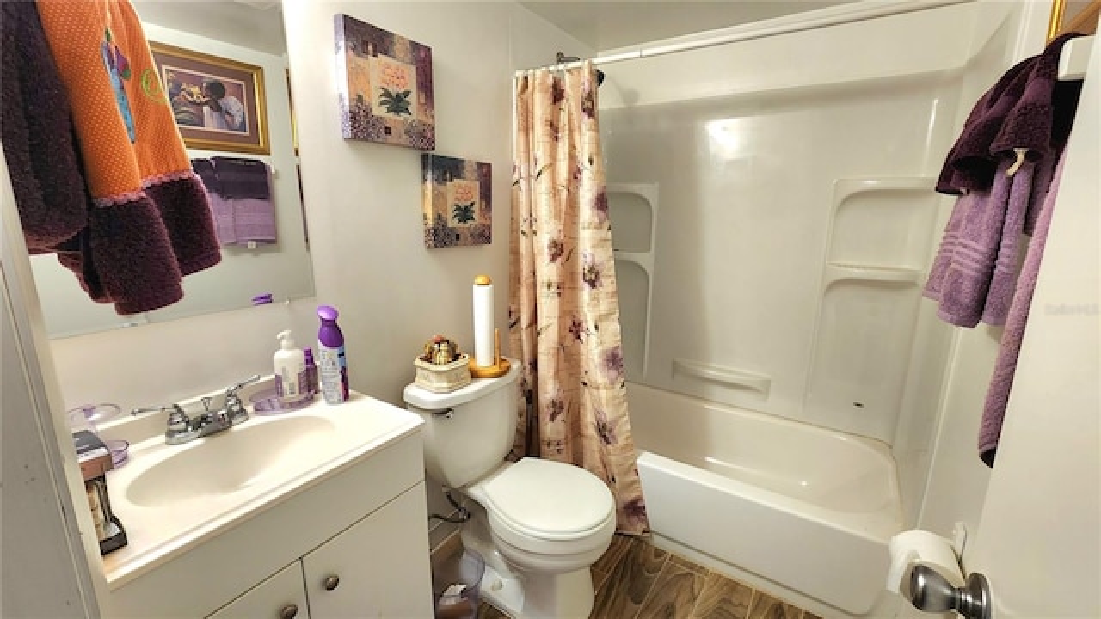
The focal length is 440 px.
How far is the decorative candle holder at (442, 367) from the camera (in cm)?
136.5
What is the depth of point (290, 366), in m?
1.115
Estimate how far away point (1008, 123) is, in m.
0.688
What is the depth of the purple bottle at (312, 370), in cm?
116.8
